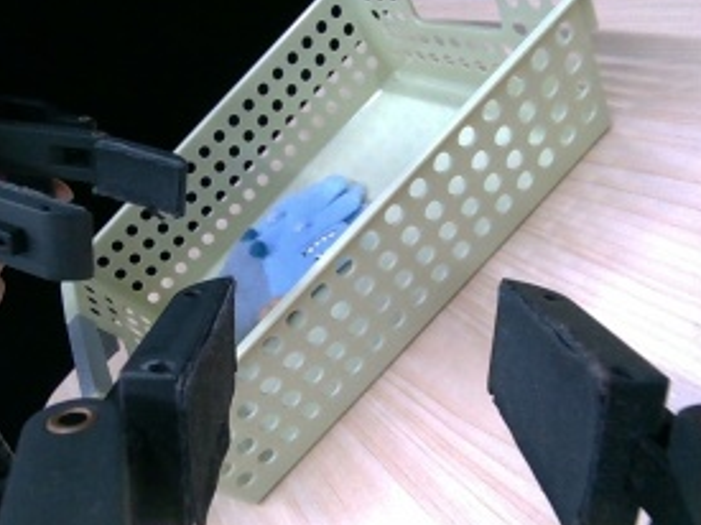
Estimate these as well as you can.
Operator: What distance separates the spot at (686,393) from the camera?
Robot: around 20.1 centimetres
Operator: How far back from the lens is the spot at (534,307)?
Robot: around 9.0 centimetres
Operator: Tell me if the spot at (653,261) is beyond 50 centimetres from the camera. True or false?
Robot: false
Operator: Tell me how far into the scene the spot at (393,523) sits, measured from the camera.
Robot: around 23.2 centimetres
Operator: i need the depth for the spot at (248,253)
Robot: around 35.1 centimetres
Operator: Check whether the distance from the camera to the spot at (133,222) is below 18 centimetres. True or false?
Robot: false
